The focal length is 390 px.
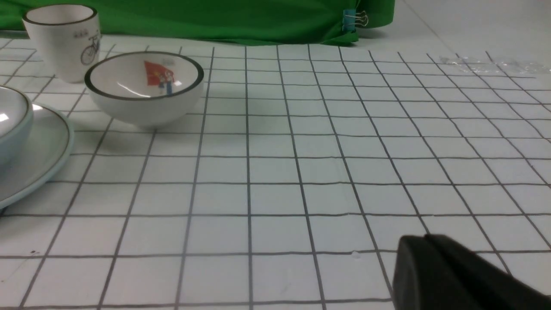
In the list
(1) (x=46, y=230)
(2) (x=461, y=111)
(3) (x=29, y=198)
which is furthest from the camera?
(2) (x=461, y=111)

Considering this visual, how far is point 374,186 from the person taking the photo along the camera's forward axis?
35.7 centimetres

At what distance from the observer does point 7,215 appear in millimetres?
299

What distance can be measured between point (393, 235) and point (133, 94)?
0.310m

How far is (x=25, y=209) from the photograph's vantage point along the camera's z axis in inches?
12.05

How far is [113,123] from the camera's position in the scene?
0.408 metres

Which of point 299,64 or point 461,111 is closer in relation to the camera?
point 461,111

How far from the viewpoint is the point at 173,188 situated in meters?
0.337

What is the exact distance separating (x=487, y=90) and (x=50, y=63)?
0.551 metres

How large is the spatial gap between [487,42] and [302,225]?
564mm

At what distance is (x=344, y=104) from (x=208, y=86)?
0.171 meters

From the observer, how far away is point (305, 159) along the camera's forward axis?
38.4 cm

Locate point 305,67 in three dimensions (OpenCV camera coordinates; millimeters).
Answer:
(32, -135, 553)

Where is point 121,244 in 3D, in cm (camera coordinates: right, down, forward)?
(-11.7, 6.0, 28.5)

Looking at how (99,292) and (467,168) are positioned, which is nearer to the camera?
(99,292)

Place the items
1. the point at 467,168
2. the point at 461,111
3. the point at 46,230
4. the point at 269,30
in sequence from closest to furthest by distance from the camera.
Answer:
the point at 46,230, the point at 467,168, the point at 461,111, the point at 269,30

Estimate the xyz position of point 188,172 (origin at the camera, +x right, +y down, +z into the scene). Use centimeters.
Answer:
(-8.6, 1.0, 35.5)

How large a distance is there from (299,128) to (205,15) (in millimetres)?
287

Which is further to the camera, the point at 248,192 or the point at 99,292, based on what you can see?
the point at 248,192

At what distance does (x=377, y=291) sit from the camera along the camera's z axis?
0.269 m

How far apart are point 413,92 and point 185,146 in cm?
30.7

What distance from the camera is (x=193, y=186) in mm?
342

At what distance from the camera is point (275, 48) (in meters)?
0.601
